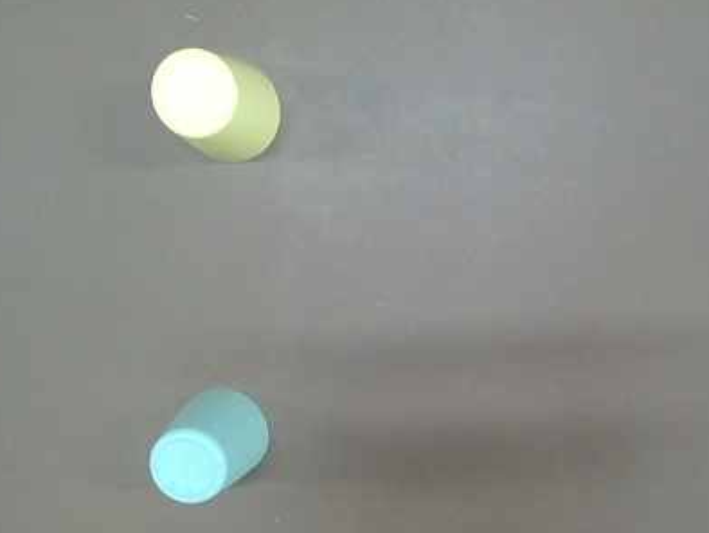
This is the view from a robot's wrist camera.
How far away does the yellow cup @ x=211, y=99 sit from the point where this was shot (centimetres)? The distance between the lens and the yellow cup @ x=211, y=99 is 45.0 centimeters.
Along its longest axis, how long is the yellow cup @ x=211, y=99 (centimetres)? Judging from the image, the yellow cup @ x=211, y=99 is about 9.6 centimeters long.
